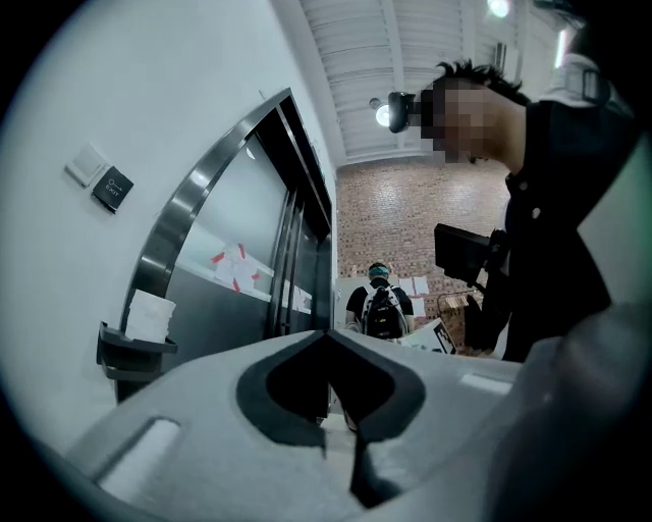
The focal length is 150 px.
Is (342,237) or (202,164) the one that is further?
(342,237)

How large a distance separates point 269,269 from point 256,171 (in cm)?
78.8

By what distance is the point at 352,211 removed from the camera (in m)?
3.38

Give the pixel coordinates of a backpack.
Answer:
[380, 307]

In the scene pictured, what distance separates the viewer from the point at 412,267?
2477 millimetres

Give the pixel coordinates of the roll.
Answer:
[149, 315]

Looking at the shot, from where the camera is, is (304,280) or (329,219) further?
(329,219)

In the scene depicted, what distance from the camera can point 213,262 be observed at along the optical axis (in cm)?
67.9

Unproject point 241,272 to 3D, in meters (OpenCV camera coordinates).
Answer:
(-0.518, 0.092, 0.872)

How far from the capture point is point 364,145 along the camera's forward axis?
4.05m

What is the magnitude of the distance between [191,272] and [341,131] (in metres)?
4.95

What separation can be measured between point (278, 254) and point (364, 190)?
3.18 m

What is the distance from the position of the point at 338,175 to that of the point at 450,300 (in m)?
4.03

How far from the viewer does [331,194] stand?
3.42 m

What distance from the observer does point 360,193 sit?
11.780ft

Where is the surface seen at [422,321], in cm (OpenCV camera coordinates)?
(148.0, 99.0, 205.4)

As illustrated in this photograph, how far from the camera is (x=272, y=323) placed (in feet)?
3.28

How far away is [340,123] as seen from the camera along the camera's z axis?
3.47m

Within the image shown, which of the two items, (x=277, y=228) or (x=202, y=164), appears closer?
(x=202, y=164)
